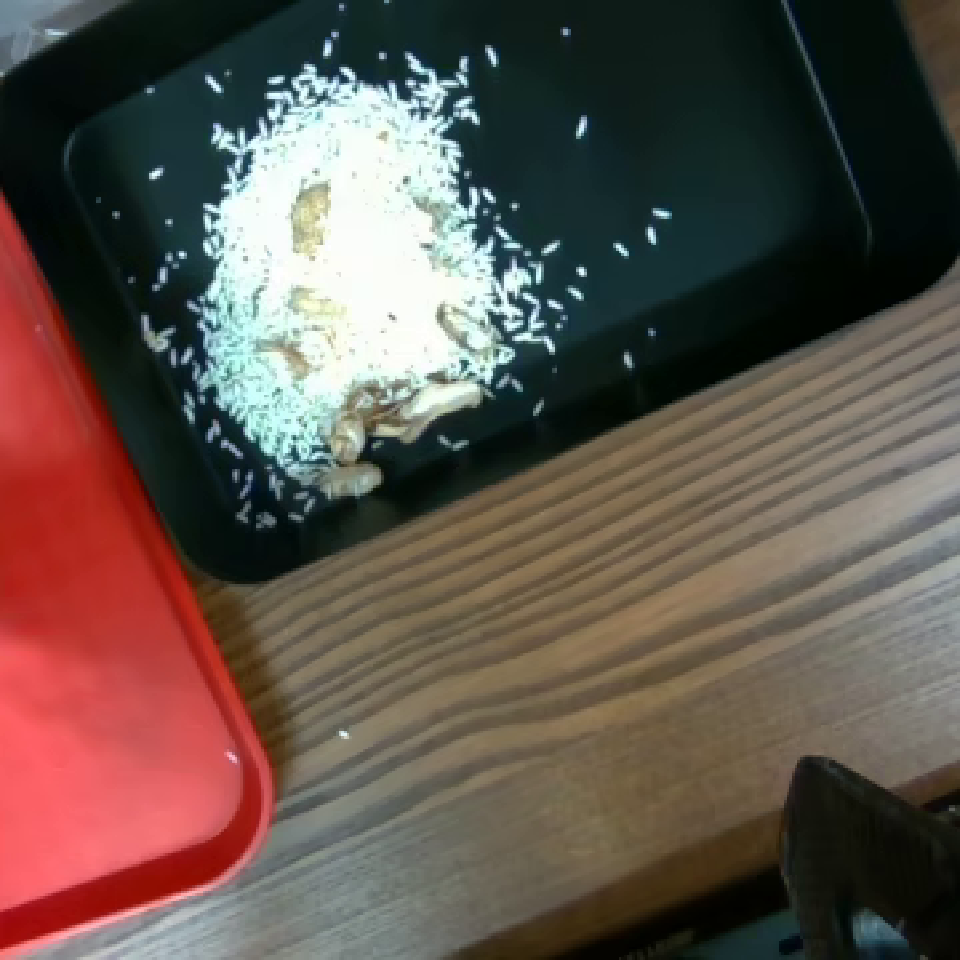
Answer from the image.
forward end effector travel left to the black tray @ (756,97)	24.3 centimetres.
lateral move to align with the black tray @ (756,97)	Right: 12.9 centimetres.
